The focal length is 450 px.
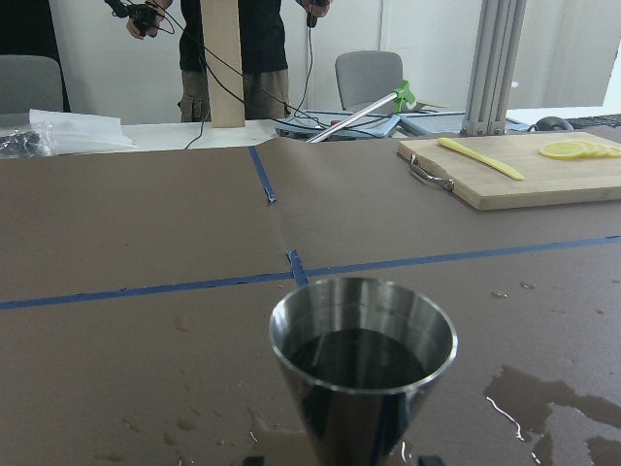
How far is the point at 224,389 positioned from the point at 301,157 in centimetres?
45.0

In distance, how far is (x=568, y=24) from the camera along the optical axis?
8.104 ft

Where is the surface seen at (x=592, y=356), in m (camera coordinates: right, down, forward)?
(0.174, 0.075, 0.278)

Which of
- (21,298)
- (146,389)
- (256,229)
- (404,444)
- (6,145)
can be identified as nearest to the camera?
(404,444)

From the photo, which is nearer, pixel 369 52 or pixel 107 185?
pixel 107 185

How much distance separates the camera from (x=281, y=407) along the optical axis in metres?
0.242

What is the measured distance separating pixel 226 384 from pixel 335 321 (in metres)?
0.114

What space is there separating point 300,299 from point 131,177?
0.480m

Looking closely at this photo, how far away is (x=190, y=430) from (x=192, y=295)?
0.412 ft

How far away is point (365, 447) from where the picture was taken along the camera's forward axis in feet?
0.522

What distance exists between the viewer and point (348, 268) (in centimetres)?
37.4

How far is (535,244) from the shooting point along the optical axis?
1.359ft

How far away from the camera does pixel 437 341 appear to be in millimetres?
156

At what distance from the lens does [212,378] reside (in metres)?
0.261

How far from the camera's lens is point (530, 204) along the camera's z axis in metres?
0.488

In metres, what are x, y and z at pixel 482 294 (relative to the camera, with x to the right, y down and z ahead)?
(0.129, 0.044, 0.339)

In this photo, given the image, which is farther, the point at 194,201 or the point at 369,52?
the point at 369,52
